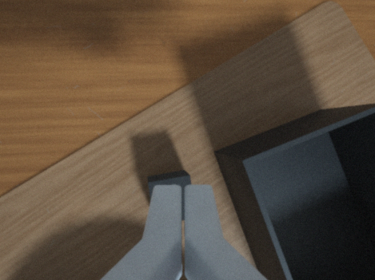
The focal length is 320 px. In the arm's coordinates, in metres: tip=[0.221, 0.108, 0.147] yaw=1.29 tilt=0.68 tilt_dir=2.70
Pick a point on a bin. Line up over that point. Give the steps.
Bin: pixel (334, 205)
Spot straight below the gripper: (169, 181)
Error right in the picture ≈ 0.110 m
Error up in the picture ≈ -0.023 m
Picture right, in the arm's axes = (cos(yaw), sin(yaw)) = (cos(1.29), sin(1.29)) = (0.277, 0.961)
Picture up, in the arm's axes = (-sin(yaw), cos(yaw)) = (-0.961, 0.277)
Move = error right · picture right + error up · picture up = 0.110 · (0.277, 0.961) + (-0.023) · (-0.961, 0.277) = (0.053, 0.099) m
New position = tip + move = (0.221, 0.108) + (0.053, 0.099) = (0.274, 0.207) m
Distance to move = √(0.053² + 0.099²) = 0.112 m
Lined up already (within 0.02 m)? 0.112 ≥ 0.02, so no
